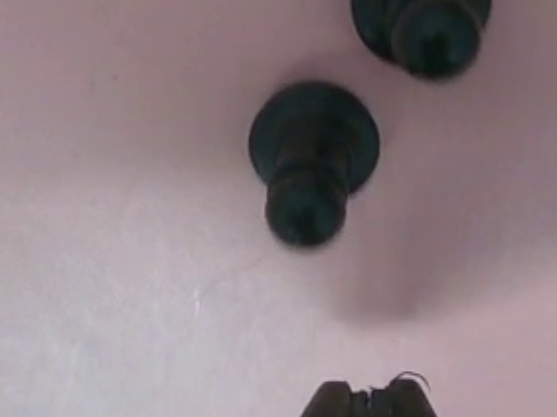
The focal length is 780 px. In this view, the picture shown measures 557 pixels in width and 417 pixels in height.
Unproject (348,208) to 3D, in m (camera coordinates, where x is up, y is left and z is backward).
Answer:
(0.000, -0.009, -0.101)

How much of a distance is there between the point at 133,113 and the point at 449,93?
1.54 inches

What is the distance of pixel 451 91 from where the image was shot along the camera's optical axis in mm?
92

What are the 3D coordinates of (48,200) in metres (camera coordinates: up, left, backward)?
(0.001, 0.030, -0.104)

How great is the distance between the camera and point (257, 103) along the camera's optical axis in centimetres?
9.6

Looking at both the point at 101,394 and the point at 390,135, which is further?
the point at 101,394

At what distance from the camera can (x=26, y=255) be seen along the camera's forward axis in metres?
0.109

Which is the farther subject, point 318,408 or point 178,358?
point 178,358

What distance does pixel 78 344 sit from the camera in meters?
0.115

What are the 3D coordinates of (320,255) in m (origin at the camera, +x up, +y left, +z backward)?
(-0.006, -0.006, -0.105)

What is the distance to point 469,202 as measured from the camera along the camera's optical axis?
0.325 feet

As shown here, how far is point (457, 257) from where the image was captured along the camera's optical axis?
10.3 centimetres

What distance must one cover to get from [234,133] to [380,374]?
42mm

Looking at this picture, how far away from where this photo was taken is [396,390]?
0.278ft

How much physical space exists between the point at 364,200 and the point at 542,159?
2.3cm

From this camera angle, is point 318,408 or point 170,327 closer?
point 318,408

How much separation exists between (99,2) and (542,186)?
0.059 meters

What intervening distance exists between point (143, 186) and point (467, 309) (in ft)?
0.153

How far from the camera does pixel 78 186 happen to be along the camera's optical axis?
0.103 metres

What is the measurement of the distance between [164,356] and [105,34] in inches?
1.85

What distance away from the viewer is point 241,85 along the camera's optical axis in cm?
9.5
